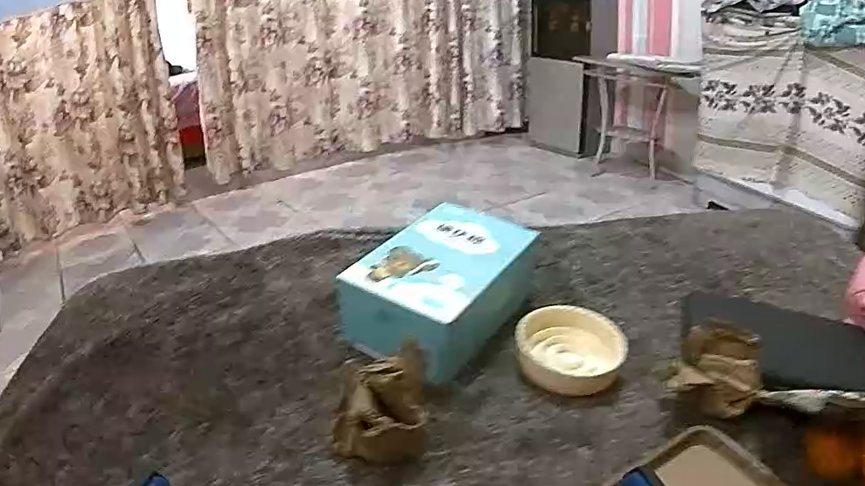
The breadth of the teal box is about 8.0 centimeters.
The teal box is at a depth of 27.9 centimeters.
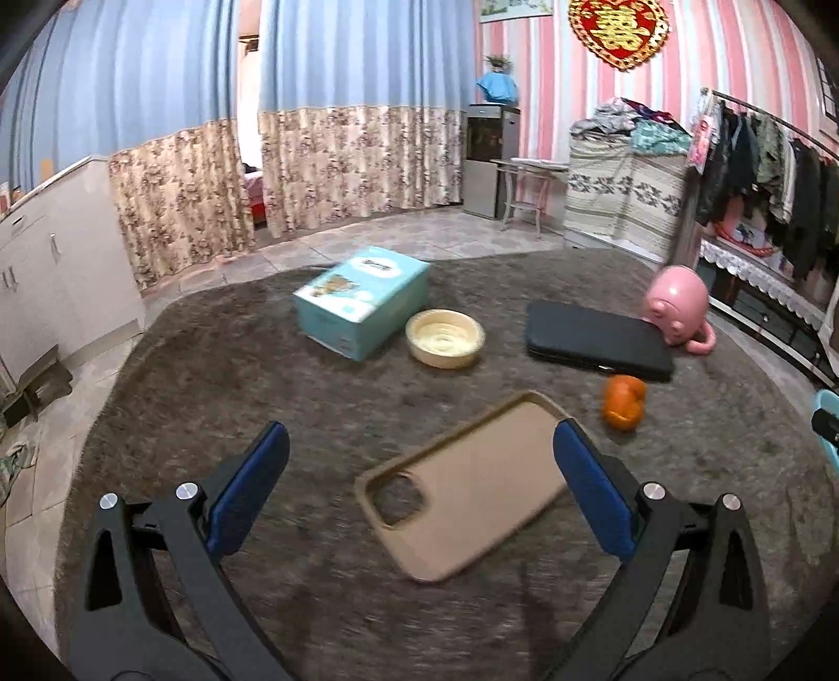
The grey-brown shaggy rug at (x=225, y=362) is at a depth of 25.0 centimeters.
